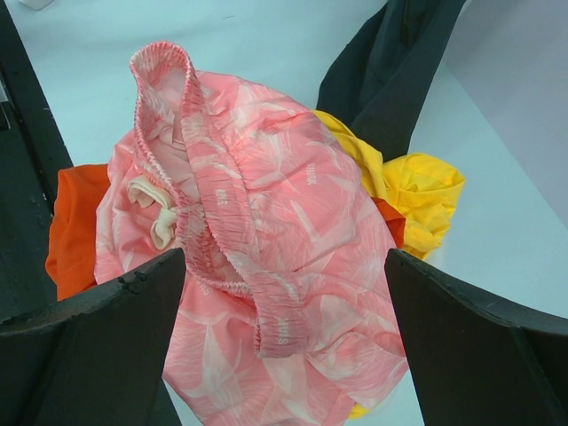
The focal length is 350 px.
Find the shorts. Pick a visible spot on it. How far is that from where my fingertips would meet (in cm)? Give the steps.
Where the fingertips would meet: pixel (285, 254), depth ≈ 14.9 cm
Shorts: pixel (266, 231), depth ≈ 30.4 cm
Forward = object depth − fingertip depth = 30.4 − 14.9 = 15.5 cm
Right of the fingertips ≈ -1.7 cm
Down from the fingertips ≈ -0.3 cm
Total distance = √(forward² + right² + down²) = √(15.5² + (-1.7)² + (-0.3)²) = 15.6 cm
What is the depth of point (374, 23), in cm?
51.3
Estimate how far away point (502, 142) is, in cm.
67.0
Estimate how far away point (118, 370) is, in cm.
9.2
